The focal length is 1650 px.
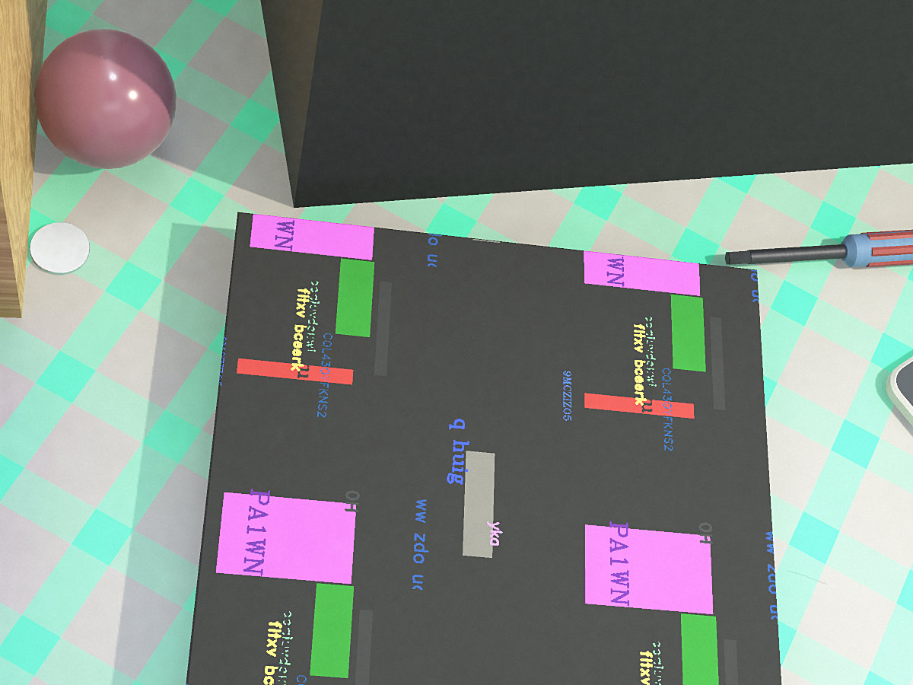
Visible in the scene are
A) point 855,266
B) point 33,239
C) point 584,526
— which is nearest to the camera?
point 584,526

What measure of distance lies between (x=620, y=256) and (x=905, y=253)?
0.135 m

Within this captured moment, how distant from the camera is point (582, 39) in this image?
0.627 m

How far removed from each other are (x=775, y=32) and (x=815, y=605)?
0.227 m

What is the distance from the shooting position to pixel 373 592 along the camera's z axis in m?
0.601

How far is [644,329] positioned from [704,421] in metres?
0.045

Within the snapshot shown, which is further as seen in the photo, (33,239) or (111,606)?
(33,239)

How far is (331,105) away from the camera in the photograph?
636 millimetres

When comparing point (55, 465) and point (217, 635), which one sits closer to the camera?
point (217, 635)

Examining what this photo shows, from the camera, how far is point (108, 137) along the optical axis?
0.654 meters

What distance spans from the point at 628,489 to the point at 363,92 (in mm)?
183

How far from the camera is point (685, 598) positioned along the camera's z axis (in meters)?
0.619

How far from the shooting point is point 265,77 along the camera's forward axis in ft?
2.385

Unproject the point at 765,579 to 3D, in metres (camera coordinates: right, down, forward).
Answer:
(0.117, 0.090, 0.628)

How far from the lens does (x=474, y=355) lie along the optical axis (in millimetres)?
651

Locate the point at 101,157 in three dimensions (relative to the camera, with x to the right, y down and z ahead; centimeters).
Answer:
(-14.3, -7.4, 66.2)

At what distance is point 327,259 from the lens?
66.0 cm
